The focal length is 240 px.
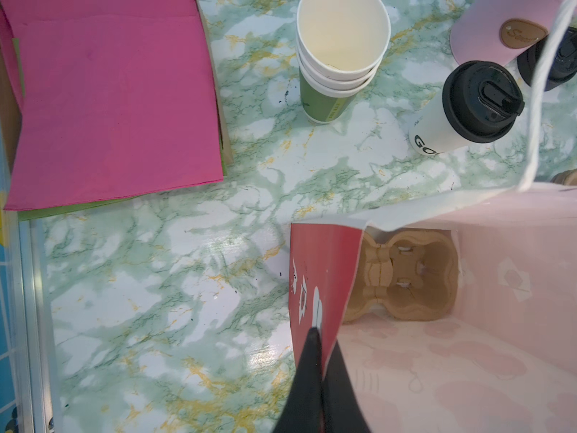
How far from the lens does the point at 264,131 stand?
0.347m

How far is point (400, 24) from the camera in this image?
0.360 m

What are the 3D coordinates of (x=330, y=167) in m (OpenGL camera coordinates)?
(0.063, 0.069, -0.348)

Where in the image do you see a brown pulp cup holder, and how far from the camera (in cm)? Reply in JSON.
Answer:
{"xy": [404, 277], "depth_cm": 31.0}

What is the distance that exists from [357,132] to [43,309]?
1.481ft

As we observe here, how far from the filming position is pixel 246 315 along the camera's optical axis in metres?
0.336

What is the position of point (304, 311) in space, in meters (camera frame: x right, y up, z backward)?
(0.009, -0.046, -0.128)

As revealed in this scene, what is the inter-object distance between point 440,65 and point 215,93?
0.353 m

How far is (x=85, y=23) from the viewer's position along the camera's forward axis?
29.2 centimetres

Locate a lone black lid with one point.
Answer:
[554,56]

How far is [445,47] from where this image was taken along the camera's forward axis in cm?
36.1

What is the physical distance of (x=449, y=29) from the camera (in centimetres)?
36.3

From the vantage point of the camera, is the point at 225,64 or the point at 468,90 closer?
the point at 468,90

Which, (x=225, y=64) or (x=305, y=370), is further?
(x=225, y=64)

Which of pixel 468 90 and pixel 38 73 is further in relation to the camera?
pixel 38 73

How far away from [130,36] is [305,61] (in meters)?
0.218

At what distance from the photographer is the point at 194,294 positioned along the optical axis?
336 mm

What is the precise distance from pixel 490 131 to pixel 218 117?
311 mm

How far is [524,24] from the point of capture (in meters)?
0.264
